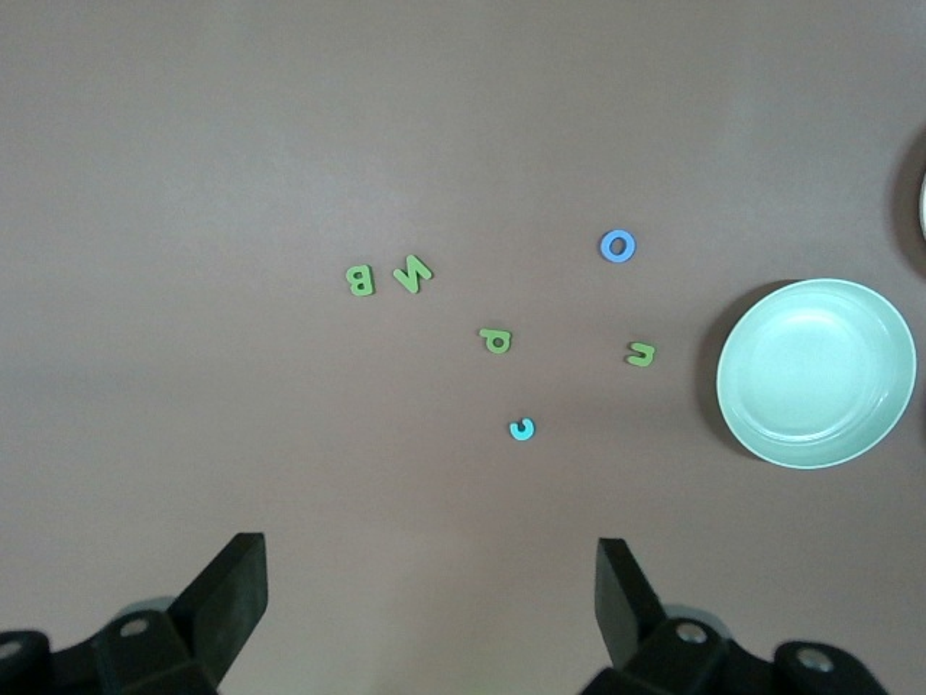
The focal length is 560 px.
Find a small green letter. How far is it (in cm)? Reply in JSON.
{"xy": [358, 275], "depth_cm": 59.4}
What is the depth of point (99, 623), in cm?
68.6
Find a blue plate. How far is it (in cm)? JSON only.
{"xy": [818, 361], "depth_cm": 58.5}
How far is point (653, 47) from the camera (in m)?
0.544
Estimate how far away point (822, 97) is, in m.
0.545
